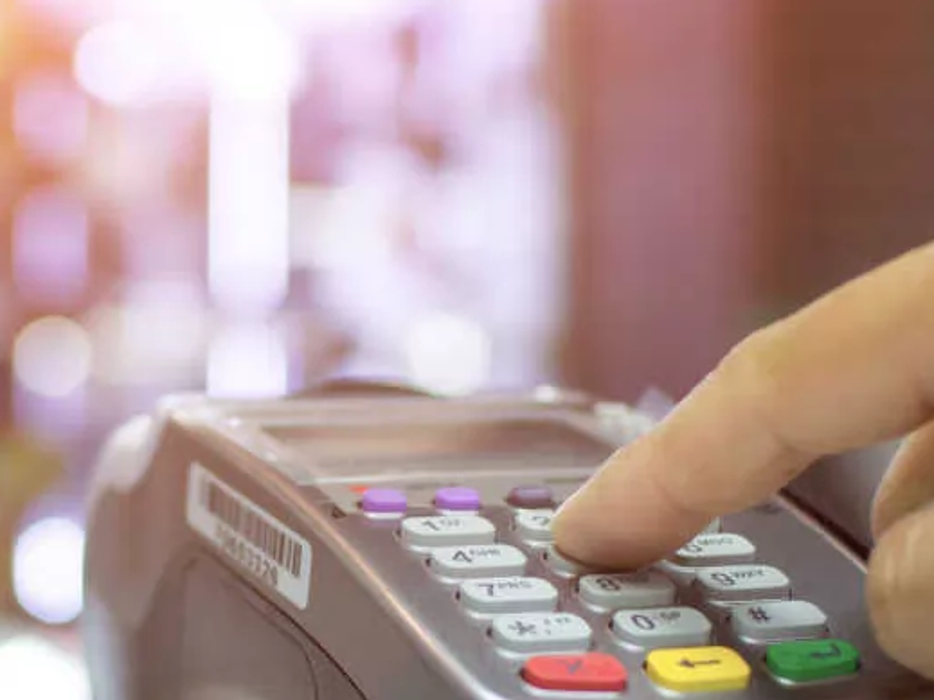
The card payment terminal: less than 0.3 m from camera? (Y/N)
N
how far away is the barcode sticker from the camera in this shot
0.481 m
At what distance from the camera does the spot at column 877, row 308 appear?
0.404 m
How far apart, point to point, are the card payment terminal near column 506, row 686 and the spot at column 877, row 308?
0.072 m
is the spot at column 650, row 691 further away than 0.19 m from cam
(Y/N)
Y
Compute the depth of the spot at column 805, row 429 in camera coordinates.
0.416 m
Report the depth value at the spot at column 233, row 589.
0.488 m
